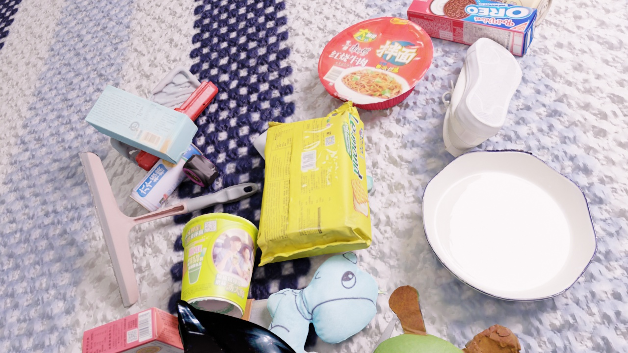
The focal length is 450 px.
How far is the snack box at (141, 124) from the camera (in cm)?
75.7
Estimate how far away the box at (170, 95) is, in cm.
82.8
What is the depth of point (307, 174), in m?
0.62
